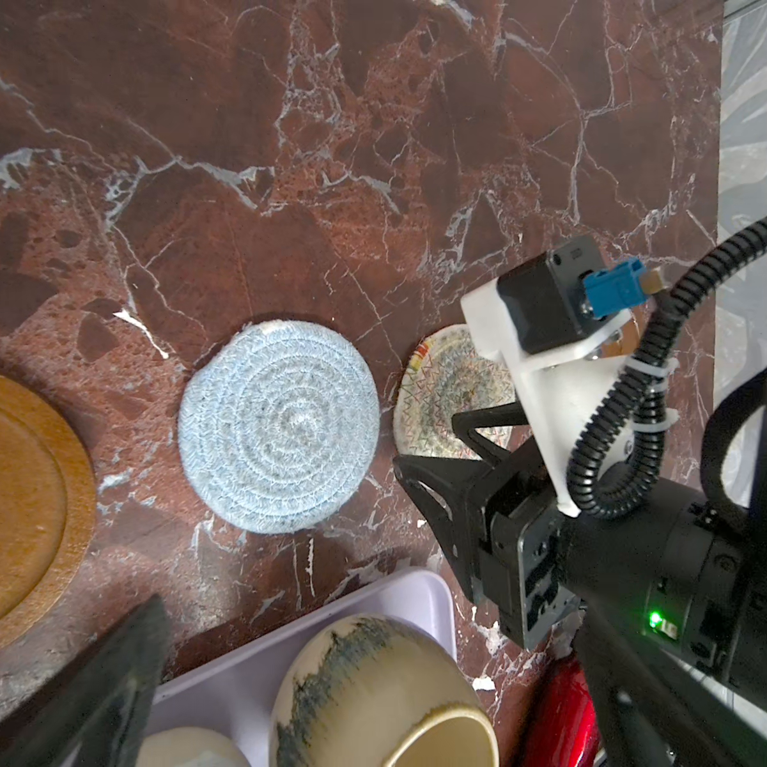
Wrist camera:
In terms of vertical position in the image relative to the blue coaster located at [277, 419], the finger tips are further down.
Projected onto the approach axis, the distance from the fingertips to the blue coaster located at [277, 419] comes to 13 cm.
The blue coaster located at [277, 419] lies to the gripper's left.
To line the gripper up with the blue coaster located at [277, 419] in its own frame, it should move 5 cm to the left and 3 cm down.
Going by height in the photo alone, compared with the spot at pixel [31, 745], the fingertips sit higher.
